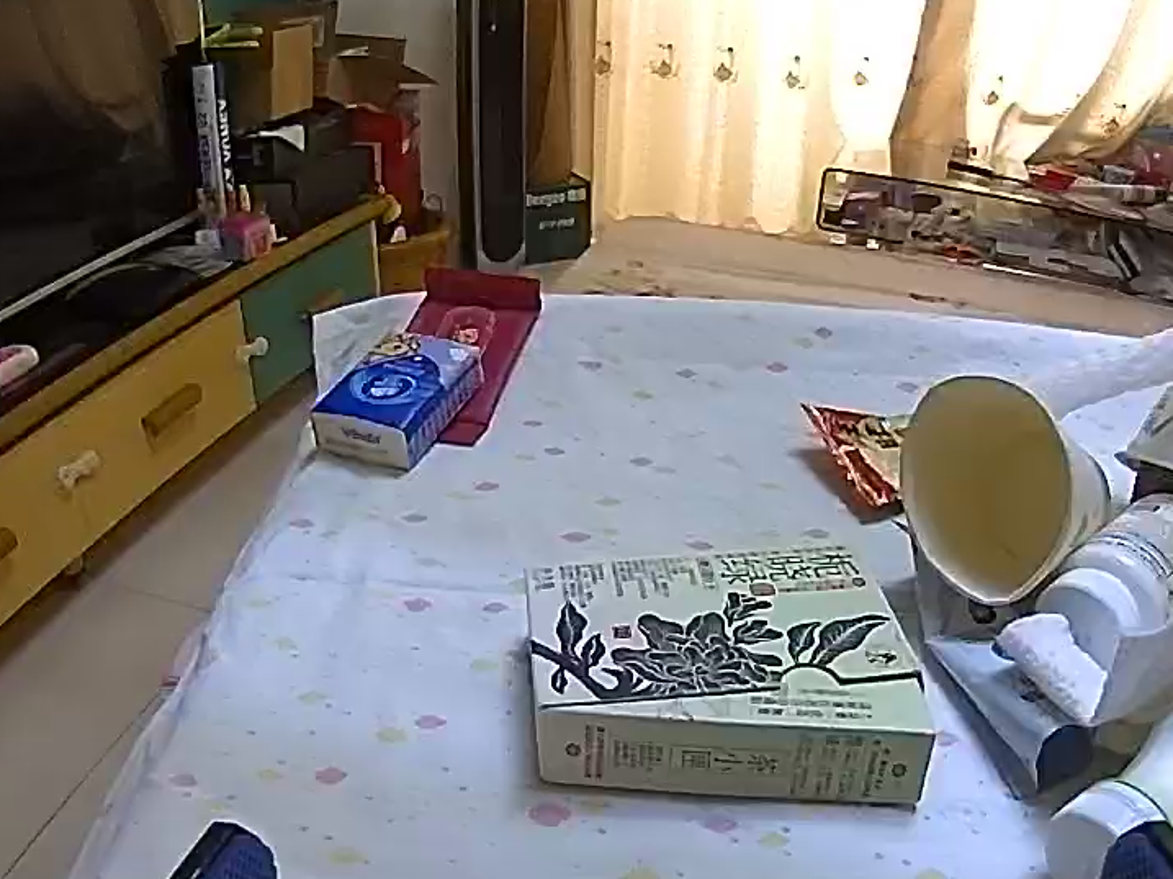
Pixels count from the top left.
Query: Coming at the blue tissue pack at [398, 403] from the same side as the tipped paper cup at [987, 493]: is that the left or right in the camera image?
Result: Right.
Query: If the blue tissue pack at [398, 403] and the red snack wrapper at [856, 452] traded places, would the blue tissue pack at [398, 403] then be on the right or left of the red snack wrapper at [856, 452] in the photo?
Result: Right.
Query: For the longest reach from an image edge to the tipped paper cup at [987, 493], should the arm enter from the right or left edge?
Result: Left.
Query: If only the left half of the picture were blacked out, would the red snack wrapper at [856, 452] be mostly blacked out too?
Result: No.
